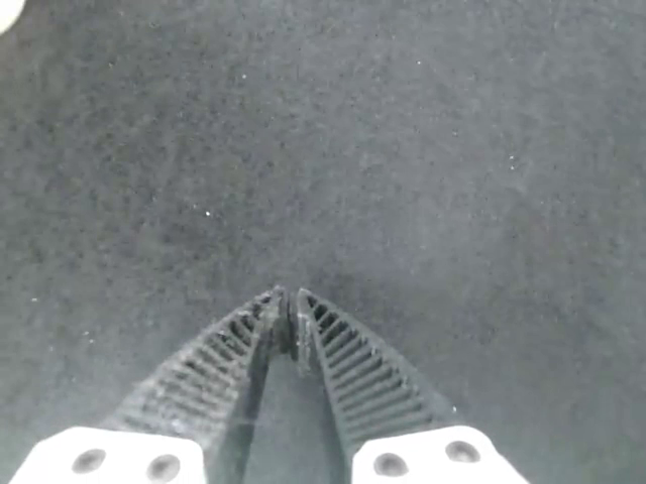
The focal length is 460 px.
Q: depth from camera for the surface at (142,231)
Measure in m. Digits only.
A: 0.14
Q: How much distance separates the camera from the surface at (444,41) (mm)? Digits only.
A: 148
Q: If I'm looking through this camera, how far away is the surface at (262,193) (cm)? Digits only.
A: 14
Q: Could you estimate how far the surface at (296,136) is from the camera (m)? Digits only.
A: 0.14
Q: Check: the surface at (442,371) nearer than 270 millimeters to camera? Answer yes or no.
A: Yes.
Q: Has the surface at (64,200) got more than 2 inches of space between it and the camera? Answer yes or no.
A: Yes.
